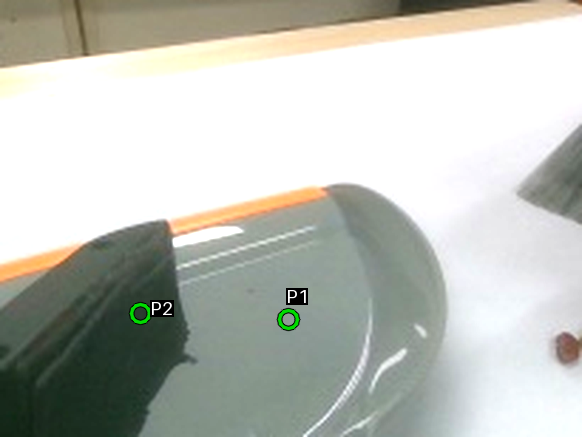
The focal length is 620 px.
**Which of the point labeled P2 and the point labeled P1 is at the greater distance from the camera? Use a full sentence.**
Out of the point labeled P2 and the point labeled P1, the one further from the camera is the point labeled P1.

